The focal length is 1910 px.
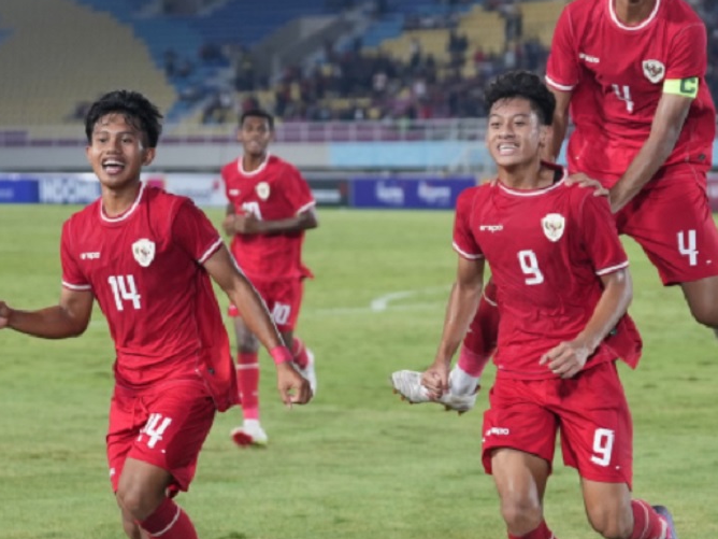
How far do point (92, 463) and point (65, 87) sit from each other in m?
59.2

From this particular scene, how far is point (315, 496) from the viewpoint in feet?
35.8

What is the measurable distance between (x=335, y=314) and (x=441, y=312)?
1.32 metres

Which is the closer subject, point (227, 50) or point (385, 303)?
point (385, 303)

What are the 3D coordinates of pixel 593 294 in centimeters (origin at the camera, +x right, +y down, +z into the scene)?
(88, 9, 713)

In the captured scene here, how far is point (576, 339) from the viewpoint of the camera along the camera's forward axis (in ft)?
22.7

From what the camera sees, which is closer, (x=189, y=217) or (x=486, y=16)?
(x=189, y=217)

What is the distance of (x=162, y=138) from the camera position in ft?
199

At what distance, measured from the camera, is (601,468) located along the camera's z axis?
277 inches

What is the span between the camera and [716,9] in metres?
57.3

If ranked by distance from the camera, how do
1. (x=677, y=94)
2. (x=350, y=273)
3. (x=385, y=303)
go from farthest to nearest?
(x=350, y=273) → (x=385, y=303) → (x=677, y=94)

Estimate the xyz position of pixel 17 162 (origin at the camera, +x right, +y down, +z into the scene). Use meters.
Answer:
(-11.50, -3.59, 64.31)

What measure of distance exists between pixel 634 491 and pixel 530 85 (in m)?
4.44

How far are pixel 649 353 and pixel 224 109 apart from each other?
45.6 metres

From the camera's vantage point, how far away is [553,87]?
8530mm

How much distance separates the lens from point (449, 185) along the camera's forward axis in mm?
50425

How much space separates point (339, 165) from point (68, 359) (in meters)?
36.3

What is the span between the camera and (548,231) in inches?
275

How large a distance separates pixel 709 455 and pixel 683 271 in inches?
143

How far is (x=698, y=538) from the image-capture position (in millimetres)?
9427

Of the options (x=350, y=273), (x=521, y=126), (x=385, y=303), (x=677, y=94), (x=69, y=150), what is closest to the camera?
(x=521, y=126)

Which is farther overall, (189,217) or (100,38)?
(100,38)

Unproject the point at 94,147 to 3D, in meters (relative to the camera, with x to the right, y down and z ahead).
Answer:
(-1.03, -0.47, 7.41)
